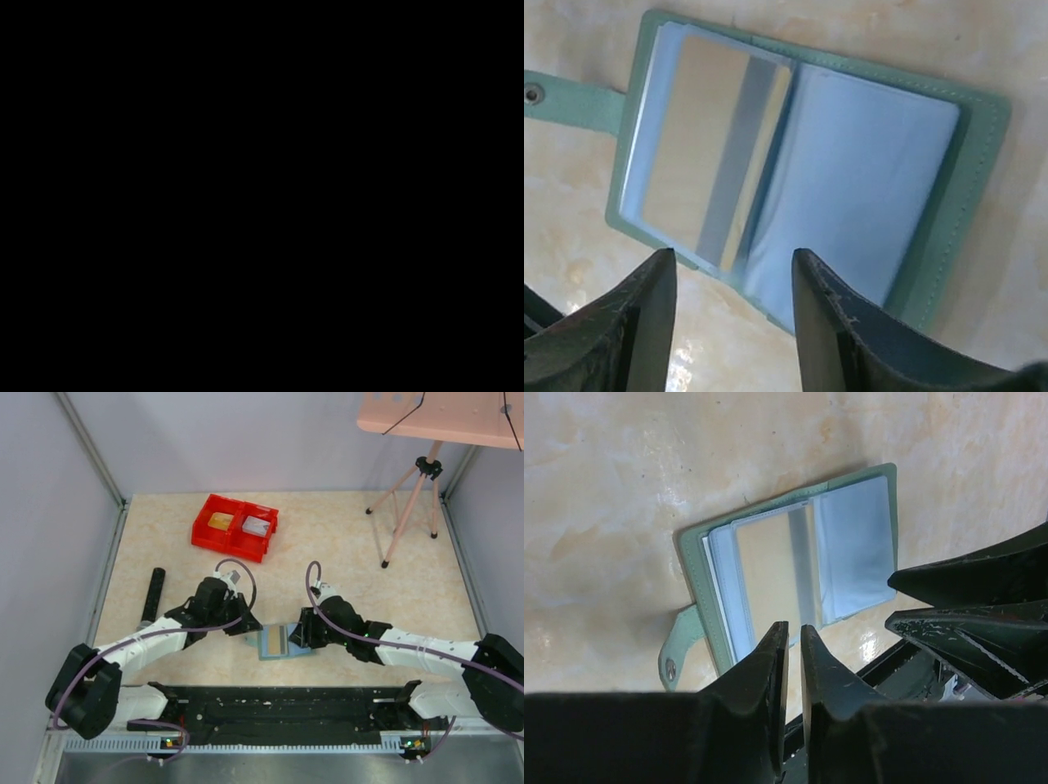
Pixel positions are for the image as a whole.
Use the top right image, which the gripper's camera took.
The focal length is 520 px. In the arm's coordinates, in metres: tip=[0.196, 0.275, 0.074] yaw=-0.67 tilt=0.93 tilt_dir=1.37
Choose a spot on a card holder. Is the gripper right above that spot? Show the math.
Card holder: at (802, 172)
Going straight down, the gripper lands at: (808, 234)
Error right in the picture ≈ -0.002 m
Error up in the picture ≈ 0.022 m
Picture right, in the arm's axes = (cos(yaw), sin(yaw)) = (cos(-0.67), sin(-0.67)) = (0.784, -0.621)
Picture up, in the arm's axes = (-sin(yaw), cos(yaw)) = (0.621, 0.784)
Move = error right * picture right + error up * picture up = -0.002 * (0.784, -0.621) + 0.022 * (0.621, 0.784) = (0.012, 0.018) m
Goal = tip + move = (0.196, 0.275) + (0.012, 0.018) = (0.208, 0.293) m
Distance to move = sqrt(0.012^2 + 0.018^2) = 0.022 m
Lined up (within 0.02 m)? 0.022 >= 0.02, so no
